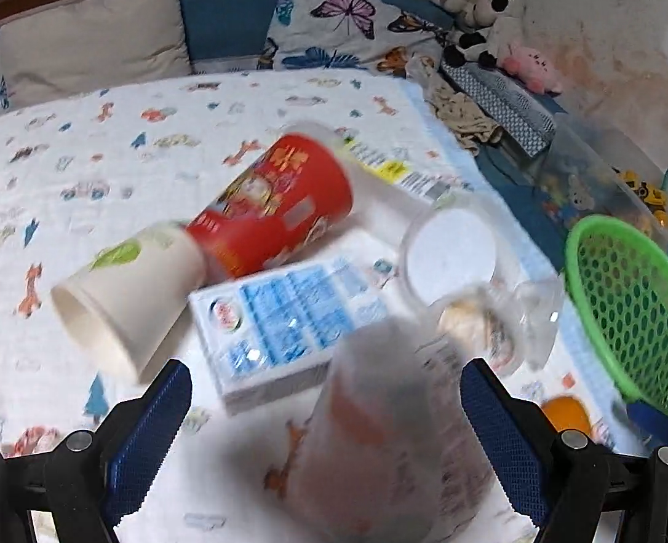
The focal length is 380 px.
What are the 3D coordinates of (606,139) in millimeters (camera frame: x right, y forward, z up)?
(809, 857, 382)

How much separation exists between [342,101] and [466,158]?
0.18 m

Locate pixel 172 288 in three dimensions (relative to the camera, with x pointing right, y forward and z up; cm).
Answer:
(-9.1, 19.9, -1.0)

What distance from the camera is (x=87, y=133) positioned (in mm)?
361

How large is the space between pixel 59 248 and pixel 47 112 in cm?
30.5

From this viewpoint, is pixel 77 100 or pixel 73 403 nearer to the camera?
pixel 73 403

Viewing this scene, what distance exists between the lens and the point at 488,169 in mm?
976

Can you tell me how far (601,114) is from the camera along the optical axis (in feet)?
2.84

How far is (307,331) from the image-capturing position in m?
0.20

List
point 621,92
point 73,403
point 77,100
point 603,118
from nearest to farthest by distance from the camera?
point 73,403 < point 77,100 < point 621,92 < point 603,118

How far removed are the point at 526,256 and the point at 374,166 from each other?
0.551 ft

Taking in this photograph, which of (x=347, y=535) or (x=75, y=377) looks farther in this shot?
(x=75, y=377)

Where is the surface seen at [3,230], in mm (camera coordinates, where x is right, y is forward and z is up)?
(-313, 256, 37)

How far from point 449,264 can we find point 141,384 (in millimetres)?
220

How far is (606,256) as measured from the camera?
1.339ft

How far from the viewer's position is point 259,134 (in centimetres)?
38.7

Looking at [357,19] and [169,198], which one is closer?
[169,198]

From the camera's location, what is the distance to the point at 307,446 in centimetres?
18.3

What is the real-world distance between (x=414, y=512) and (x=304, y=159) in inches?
8.50

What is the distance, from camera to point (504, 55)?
1.02m

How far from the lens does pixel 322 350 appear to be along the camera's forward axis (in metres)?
0.20

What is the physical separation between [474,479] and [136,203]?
1.073 ft

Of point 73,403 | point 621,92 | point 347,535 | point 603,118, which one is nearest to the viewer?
point 347,535
